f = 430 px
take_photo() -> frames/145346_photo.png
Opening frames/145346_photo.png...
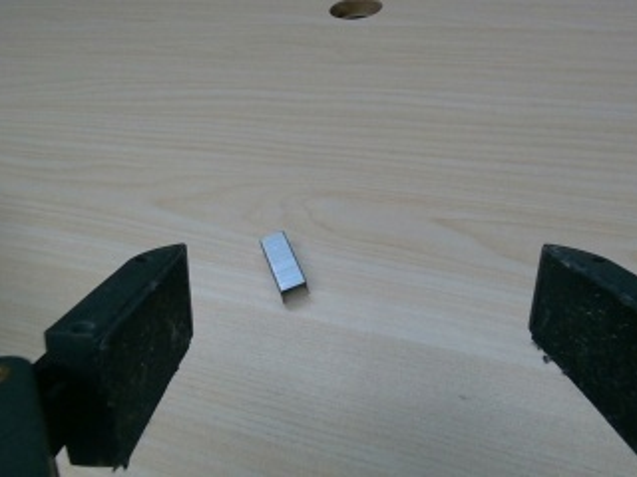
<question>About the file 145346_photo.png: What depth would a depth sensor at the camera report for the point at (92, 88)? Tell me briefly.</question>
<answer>Approximately 357 mm.</answer>
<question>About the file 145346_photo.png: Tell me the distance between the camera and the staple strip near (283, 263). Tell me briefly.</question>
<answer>Estimated at 197 mm.</answer>
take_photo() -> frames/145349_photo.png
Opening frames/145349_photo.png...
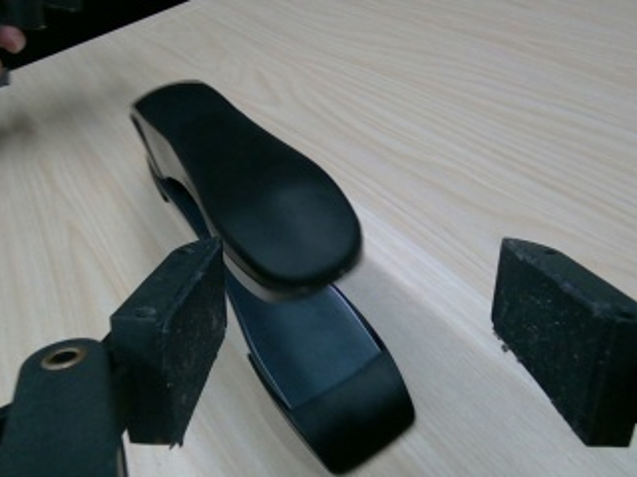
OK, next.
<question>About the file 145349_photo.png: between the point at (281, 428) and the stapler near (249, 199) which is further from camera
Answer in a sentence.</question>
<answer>The point at (281, 428) sits farther back.</answer>
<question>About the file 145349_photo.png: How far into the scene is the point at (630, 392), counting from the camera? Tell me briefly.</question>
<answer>Looks like 69 mm.</answer>
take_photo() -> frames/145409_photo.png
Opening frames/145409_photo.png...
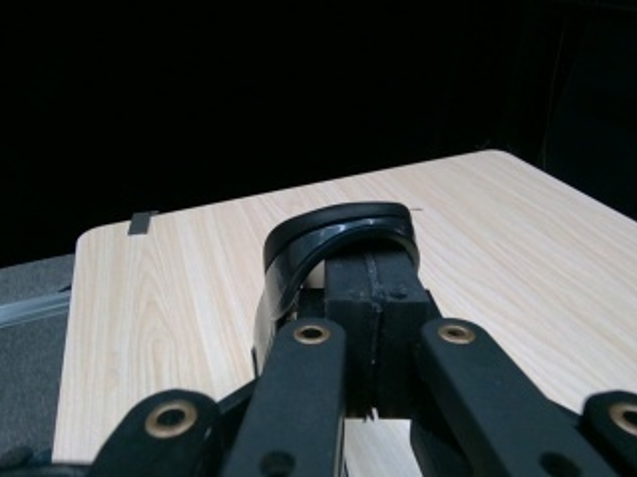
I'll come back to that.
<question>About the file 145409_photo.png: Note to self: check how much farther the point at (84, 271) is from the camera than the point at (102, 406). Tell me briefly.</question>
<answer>125 mm behind.</answer>
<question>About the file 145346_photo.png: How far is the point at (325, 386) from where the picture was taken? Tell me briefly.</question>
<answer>167 mm or so.</answer>
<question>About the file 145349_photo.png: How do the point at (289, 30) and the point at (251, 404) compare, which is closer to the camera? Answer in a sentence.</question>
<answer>The point at (251, 404) is closest.</answer>
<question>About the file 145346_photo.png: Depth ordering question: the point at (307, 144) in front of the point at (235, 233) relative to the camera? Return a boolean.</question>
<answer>false</answer>
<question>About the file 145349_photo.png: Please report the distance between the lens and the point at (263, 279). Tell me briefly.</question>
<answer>Depth: 98 mm.</answer>
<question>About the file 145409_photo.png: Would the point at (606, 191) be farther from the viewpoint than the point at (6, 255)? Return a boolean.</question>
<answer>true</answer>
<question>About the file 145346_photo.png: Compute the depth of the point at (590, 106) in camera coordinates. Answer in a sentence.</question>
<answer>It's about 258 mm away.</answer>
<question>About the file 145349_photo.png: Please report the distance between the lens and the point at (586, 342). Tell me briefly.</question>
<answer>Roughly 72 mm from the viewpoint.</answer>
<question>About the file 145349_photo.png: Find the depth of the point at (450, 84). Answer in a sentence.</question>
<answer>I'd say 317 mm.</answer>
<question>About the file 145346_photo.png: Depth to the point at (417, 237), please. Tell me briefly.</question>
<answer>Approximately 209 mm.</answer>
